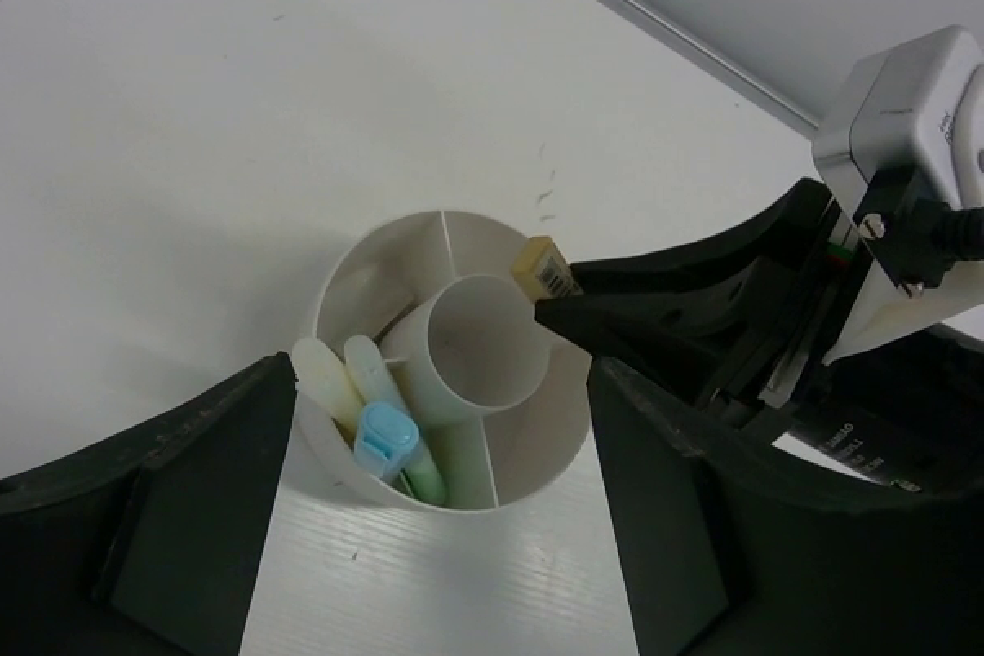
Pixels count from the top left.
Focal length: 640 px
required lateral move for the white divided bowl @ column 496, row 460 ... Right.
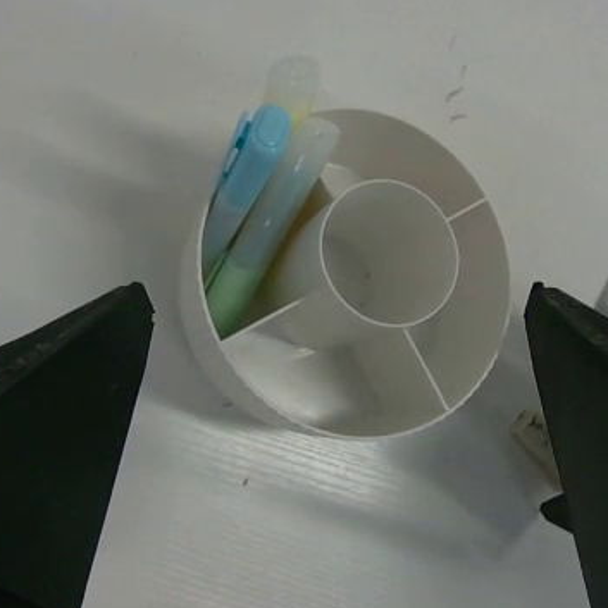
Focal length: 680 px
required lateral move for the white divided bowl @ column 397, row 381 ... Right.
